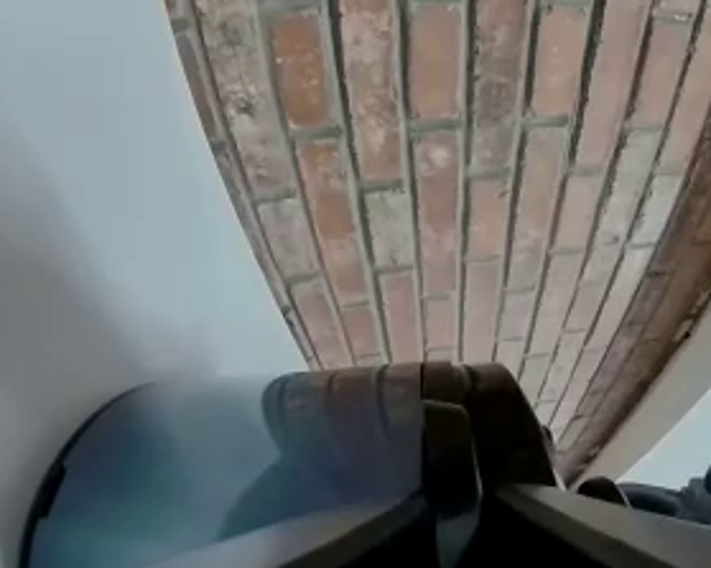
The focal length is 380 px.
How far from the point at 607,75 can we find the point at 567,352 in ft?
1.565

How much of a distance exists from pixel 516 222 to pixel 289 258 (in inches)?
10.91

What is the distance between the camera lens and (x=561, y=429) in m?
0.838

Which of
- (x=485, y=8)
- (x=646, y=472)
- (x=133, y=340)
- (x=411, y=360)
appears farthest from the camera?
(x=646, y=472)

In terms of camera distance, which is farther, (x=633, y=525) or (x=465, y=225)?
(x=465, y=225)

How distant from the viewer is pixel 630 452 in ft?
2.362

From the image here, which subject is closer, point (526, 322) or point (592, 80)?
point (592, 80)

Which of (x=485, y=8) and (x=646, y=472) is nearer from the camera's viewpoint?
(x=485, y=8)

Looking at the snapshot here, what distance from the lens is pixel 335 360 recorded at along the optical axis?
0.625m

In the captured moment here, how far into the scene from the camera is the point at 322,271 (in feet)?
1.621

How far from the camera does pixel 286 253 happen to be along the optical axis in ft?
1.563

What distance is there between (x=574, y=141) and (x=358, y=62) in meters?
0.233

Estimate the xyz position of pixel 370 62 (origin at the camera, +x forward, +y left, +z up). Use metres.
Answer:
(0.322, -0.006, 0.196)

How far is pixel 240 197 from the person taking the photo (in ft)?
1.393

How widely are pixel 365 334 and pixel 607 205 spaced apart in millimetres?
383

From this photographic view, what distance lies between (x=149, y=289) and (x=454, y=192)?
0.996 feet

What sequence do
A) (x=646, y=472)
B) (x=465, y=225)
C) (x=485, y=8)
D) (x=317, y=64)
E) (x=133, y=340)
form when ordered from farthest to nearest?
(x=646, y=472), (x=465, y=225), (x=317, y=64), (x=485, y=8), (x=133, y=340)

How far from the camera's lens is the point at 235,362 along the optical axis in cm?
39.2

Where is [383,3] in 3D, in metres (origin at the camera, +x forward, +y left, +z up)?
(0.286, -0.012, 0.233)

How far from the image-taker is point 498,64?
1.015 feet

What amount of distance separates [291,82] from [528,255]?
0.340 m

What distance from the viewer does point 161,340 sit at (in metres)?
0.282

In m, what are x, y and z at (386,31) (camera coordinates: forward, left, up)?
(0.302, -0.017, 0.216)
